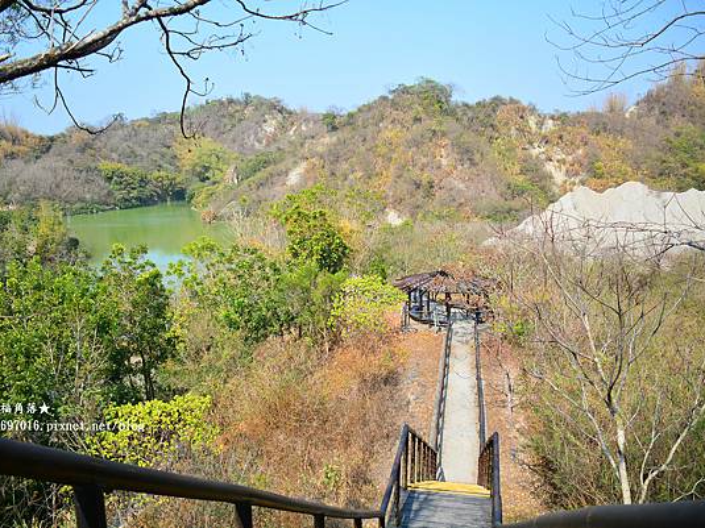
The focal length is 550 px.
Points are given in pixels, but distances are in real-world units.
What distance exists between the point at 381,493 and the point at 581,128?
49.4m

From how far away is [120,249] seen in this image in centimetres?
1150

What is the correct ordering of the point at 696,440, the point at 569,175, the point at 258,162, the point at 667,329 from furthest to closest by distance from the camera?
the point at 258,162 → the point at 569,175 → the point at 667,329 → the point at 696,440

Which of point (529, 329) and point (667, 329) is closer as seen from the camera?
point (667, 329)

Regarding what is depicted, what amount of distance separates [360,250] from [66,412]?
15982mm

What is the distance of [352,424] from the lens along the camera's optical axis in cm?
1080

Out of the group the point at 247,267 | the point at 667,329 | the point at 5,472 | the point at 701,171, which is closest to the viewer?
the point at 5,472

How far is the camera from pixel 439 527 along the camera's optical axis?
5.06 meters

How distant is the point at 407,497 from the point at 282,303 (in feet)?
28.4

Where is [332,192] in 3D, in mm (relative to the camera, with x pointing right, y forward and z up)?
(-833, 23224, 2986)

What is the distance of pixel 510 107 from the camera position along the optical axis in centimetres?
5406

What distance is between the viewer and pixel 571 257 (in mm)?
10715

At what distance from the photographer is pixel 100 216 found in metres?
51.5

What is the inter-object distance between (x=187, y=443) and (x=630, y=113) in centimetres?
5671

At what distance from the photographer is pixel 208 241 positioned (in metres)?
15.4

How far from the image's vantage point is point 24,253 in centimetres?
2228

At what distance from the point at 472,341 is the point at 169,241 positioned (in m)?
31.8

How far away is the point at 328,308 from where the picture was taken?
48.7 feet

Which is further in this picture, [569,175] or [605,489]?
[569,175]

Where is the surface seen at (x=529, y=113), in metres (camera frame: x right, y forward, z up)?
(16.94, 53.46, 14.43)

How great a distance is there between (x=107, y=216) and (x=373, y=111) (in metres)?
28.0

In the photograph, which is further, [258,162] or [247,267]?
[258,162]

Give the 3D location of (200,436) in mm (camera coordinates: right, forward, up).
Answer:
(-2092, 7609, -2381)
